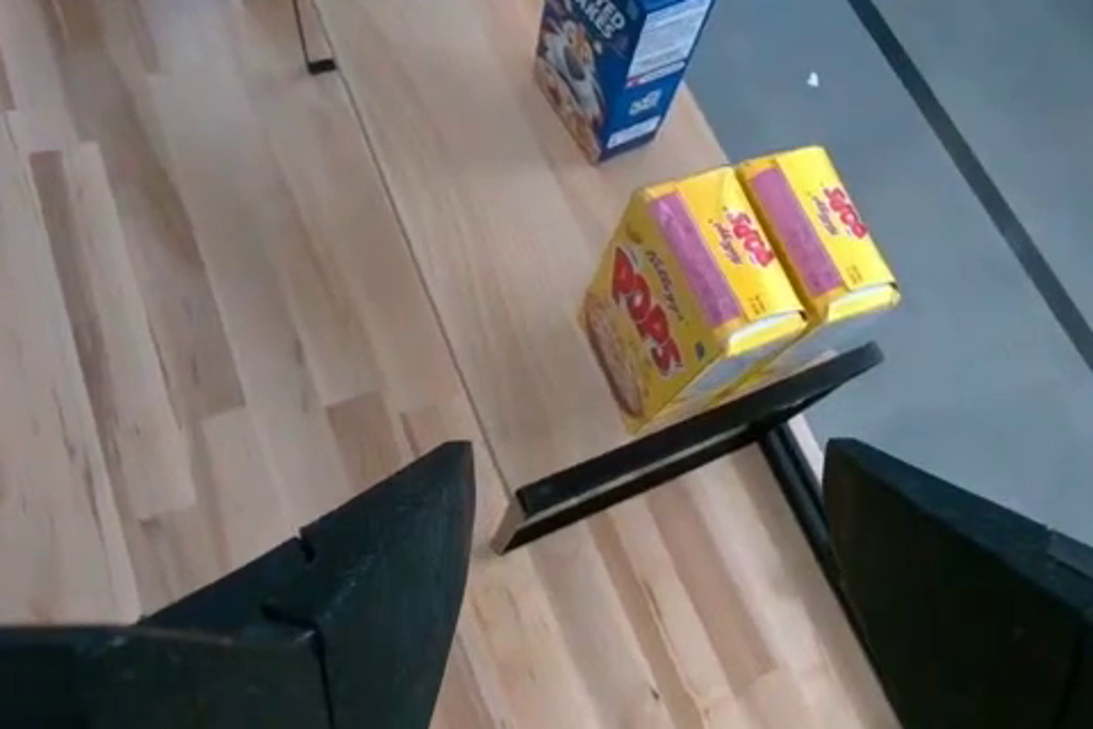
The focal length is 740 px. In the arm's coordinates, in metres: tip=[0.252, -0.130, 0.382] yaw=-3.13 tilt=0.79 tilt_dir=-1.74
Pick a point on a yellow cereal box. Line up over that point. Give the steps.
Yellow cereal box: pixel (693, 308)
Spot straight below the gripper: (494, 620)
Gap right in the picture ≈ 0.052 m
Gap up in the picture ≈ 0.095 m
Picture right, in the arm's axes = (cos(yaw), sin(yaw)) = (cos(-3.13), sin(-3.13)) = (-1.000, -0.012)
Picture up, in the arm's axes = (-sin(yaw), cos(yaw)) = (0.012, -1.000)
Move = gap right × picture right + gap up × picture up = 0.052 × (-1.000, -0.012) + 0.095 × (0.012, -1.000) = (-0.051, -0.096) m
Goal = tip + move = (0.252, -0.130) + (-0.051, -0.096) = (0.201, -0.226) m
Length of the move = √((-0.051)² + (-0.096)²) = 0.109 m
Lined up to begin with (within 0.02 m)? 0.109 ≥ 0.02, so no
